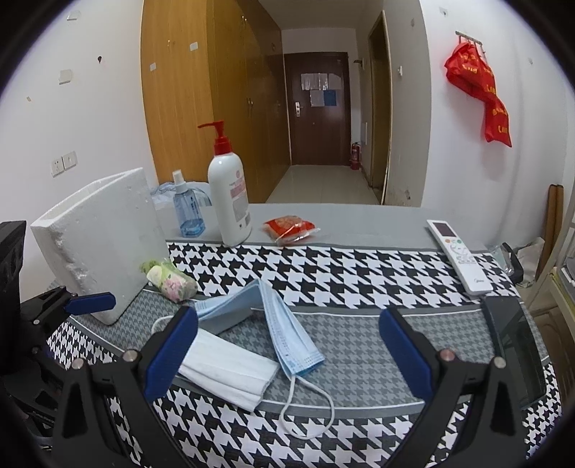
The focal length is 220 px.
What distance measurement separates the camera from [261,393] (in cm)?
14.3

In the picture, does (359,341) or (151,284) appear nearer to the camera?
(359,341)

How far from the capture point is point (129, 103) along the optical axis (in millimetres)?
980

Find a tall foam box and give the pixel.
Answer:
(97,245)

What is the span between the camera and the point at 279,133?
2852 mm

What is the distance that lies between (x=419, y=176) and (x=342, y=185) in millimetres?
1659

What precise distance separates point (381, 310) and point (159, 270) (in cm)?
28.9

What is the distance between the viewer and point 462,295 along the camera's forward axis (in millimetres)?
221

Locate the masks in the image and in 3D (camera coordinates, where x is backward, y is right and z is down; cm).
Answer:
[230,370], at (-15.8, -4.8, 10.4)

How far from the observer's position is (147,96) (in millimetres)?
1081

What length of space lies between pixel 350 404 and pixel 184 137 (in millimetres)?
1605

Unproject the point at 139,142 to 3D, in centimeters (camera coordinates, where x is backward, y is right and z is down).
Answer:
(-119.1, -106.5, -73.9)

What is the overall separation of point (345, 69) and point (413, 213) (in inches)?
141.22

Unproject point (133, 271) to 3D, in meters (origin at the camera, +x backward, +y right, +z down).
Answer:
(-0.260, -0.224, 0.038)

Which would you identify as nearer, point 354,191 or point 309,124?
point 354,191

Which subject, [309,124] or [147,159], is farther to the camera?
[309,124]

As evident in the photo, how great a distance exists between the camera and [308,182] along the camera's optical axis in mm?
2894

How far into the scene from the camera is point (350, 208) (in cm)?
44.2

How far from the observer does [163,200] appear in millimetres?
1288
